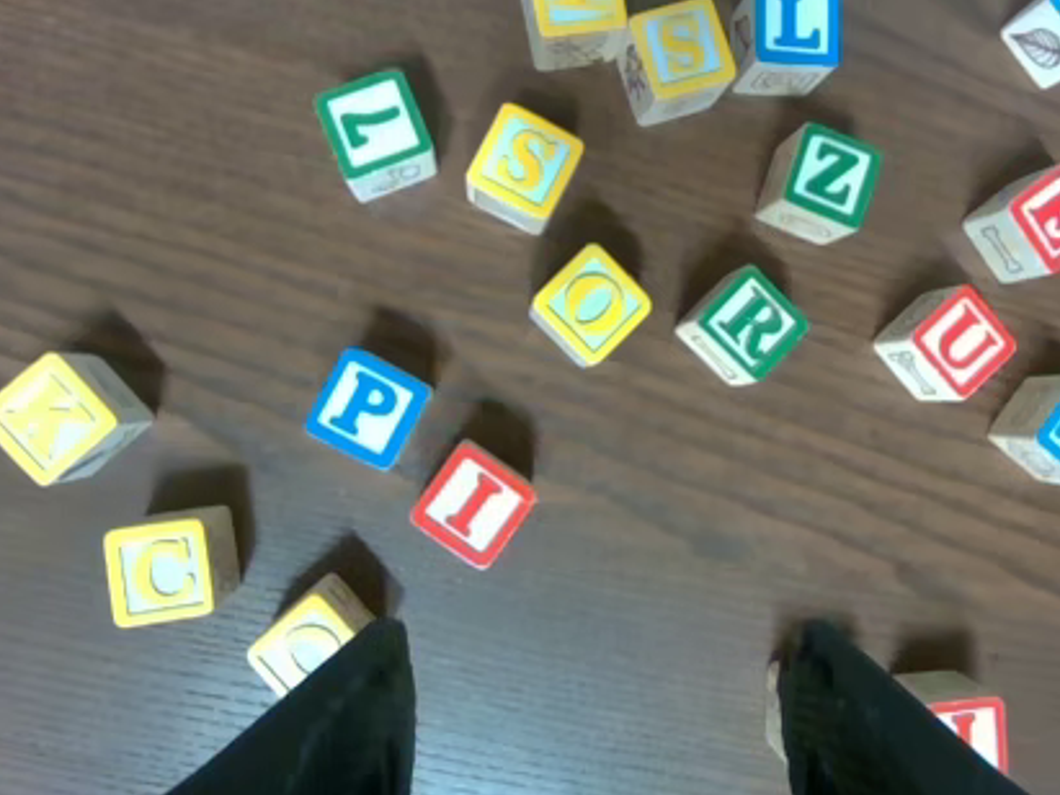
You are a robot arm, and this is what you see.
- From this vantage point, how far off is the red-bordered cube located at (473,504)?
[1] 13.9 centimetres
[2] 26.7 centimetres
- 2
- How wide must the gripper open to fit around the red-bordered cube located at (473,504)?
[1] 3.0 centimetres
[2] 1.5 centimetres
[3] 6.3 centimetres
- 1
